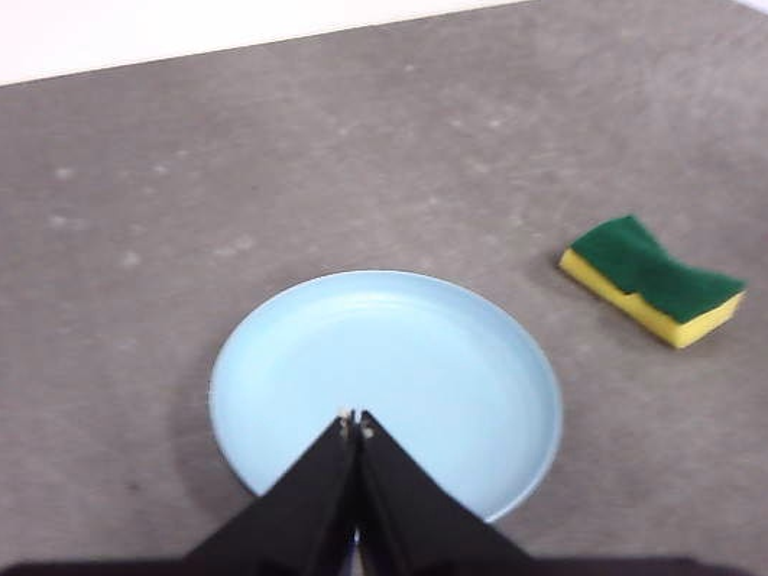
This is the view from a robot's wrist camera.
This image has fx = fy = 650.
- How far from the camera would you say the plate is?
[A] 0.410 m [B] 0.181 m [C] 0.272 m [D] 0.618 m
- A
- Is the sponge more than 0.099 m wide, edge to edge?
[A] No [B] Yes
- A
